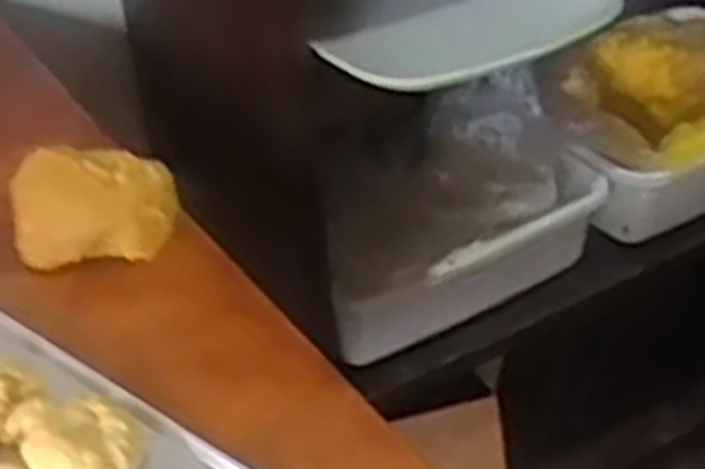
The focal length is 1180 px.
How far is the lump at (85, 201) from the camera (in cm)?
62.9
